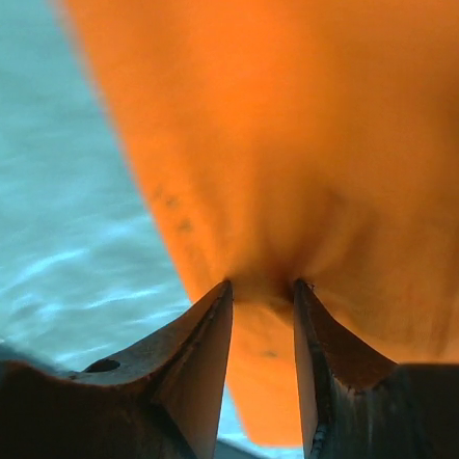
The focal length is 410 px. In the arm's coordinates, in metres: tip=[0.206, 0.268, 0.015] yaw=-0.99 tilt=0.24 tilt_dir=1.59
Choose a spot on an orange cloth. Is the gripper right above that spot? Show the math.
Orange cloth: pixel (390, 150)
Going straight down, the gripper lands at: (263, 285)
Gap right in the image ≈ 0.035 m
Gap up in the image ≈ 0.059 m
Image right, in the arm's axes = (cos(yaw), sin(yaw)) = (cos(-0.99), sin(-0.99)) = (0.549, -0.836)
Image up, in the arm's axes = (-sin(yaw), cos(yaw)) = (0.836, 0.549)
Move = gap right * image right + gap up * image up = 0.035 * (0.549, -0.836) + 0.059 * (0.836, 0.549) = (0.069, 0.003) m
New position = tip + move = (0.206, 0.268) + (0.069, 0.003) = (0.275, 0.271) m
Length of the move = sqrt(0.069^2 + 0.003^2) = 0.069 m
Lined up (within 0.02 m)? 0.069 >= 0.02, so no
